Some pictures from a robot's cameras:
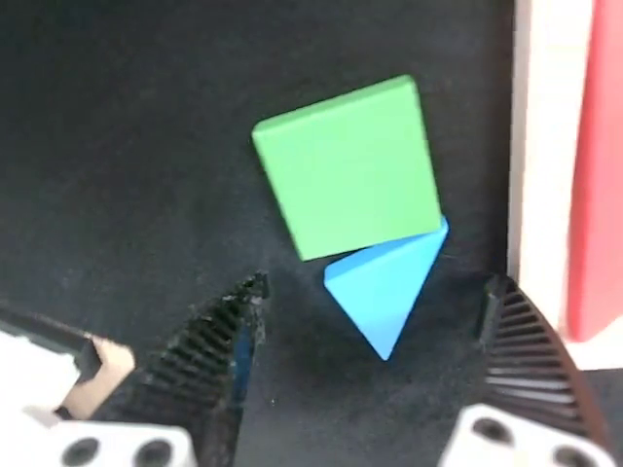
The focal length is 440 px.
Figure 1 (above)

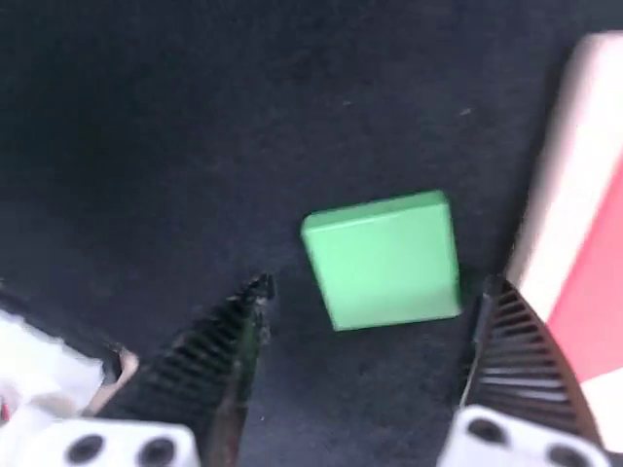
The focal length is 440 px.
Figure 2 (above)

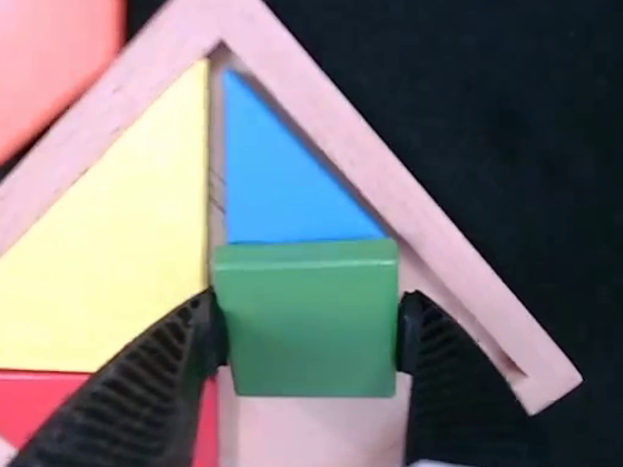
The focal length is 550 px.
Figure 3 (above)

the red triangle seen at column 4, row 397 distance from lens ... 0.125 meters
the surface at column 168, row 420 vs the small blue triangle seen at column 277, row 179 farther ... the small blue triangle seen at column 277, row 179
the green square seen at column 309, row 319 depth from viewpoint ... 0.115 meters
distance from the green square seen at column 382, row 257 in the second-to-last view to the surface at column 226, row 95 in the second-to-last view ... 0.057 meters
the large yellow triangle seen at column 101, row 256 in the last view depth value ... 0.116 meters
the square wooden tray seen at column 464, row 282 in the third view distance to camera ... 0.127 meters
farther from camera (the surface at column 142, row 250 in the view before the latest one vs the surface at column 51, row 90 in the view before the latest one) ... the surface at column 142, row 250 in the view before the latest one
